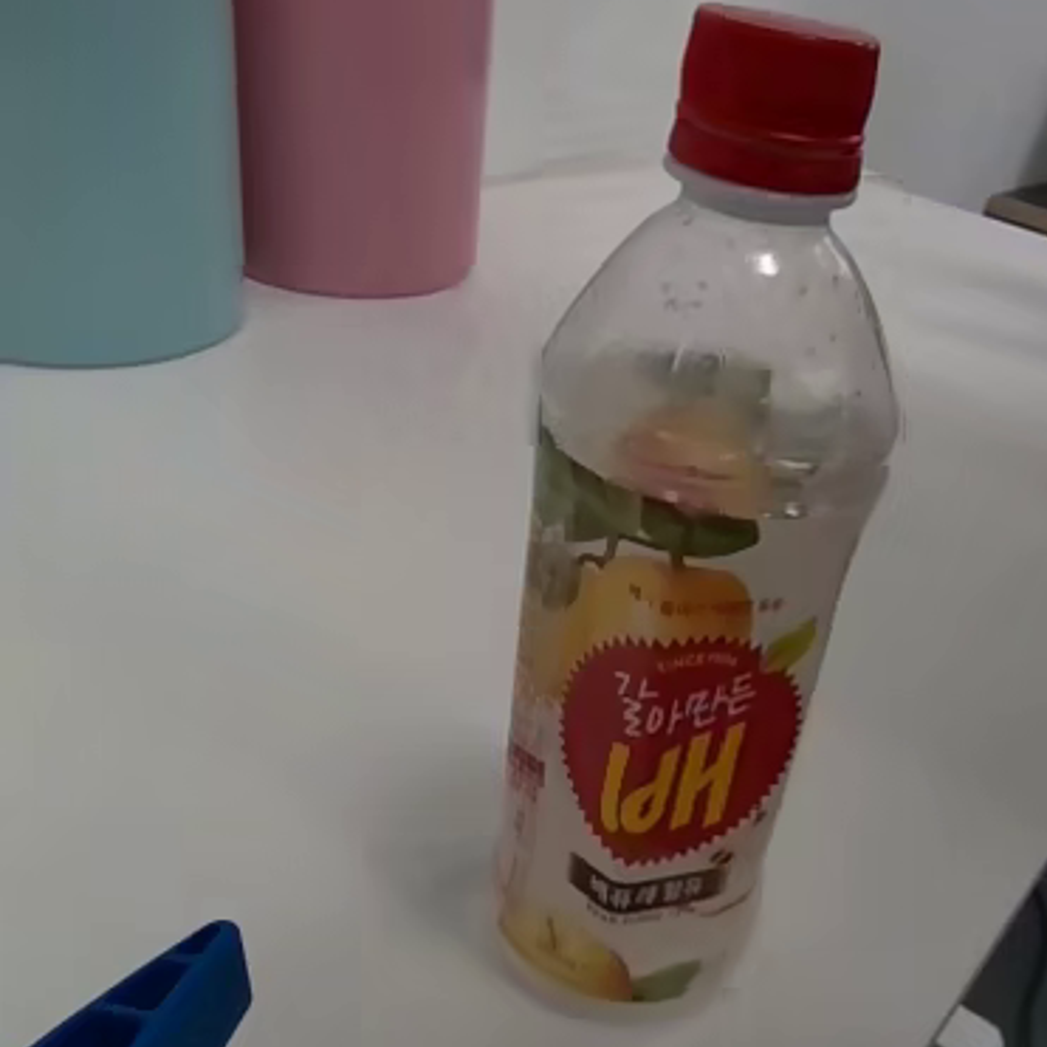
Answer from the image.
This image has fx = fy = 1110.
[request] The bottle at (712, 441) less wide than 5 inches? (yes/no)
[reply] yes
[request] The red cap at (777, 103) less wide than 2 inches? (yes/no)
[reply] yes
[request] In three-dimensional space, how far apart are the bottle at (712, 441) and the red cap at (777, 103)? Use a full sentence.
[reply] Going straight from the bottle at (712, 441) to the red cap at (777, 103) covers 2.0 inches.
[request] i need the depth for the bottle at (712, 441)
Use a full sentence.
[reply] The camera sees the bottle at (712, 441) at a depth of 7.0 inches.
